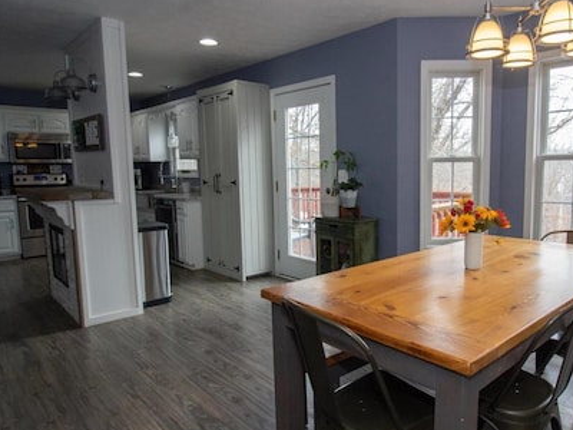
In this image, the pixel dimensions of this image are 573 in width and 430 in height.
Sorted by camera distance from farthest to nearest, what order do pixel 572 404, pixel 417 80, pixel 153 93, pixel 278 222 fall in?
pixel 153 93, pixel 278 222, pixel 417 80, pixel 572 404

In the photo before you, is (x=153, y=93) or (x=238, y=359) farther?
(x=153, y=93)

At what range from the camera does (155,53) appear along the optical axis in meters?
4.82

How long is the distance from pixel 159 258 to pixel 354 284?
2.84 meters

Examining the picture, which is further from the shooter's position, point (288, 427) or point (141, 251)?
point (141, 251)

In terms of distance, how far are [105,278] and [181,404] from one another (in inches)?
68.1

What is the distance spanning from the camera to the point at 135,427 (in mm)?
2329

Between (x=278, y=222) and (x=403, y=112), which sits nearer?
(x=403, y=112)

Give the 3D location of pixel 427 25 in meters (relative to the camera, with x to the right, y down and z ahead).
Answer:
(1.17, -1.56, 3.54)

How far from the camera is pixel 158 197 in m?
6.40

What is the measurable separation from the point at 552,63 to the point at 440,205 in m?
1.41

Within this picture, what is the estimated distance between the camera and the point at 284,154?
4929mm

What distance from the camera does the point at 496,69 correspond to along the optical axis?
3.51 m

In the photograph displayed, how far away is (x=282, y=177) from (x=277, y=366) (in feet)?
11.0

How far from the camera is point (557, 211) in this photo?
331 centimetres

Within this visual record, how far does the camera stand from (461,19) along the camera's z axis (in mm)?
3497

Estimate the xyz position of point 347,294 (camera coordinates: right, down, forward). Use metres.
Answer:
(0.25, 0.32, 1.75)

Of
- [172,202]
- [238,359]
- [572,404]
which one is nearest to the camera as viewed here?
[572,404]

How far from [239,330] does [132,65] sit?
347 cm

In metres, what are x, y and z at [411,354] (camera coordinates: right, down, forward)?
(0.37, 0.41, 1.27)

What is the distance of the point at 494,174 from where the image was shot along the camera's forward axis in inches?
142

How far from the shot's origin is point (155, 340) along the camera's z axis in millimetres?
3460

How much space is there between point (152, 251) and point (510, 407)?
3498mm
